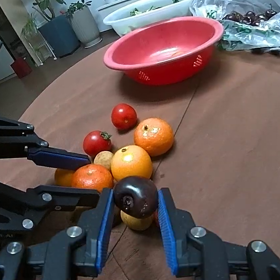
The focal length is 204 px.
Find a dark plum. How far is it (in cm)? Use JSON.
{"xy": [135, 200], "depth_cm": 11.0}
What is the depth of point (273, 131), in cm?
17.0
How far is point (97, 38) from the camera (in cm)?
211.2
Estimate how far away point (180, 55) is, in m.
0.211
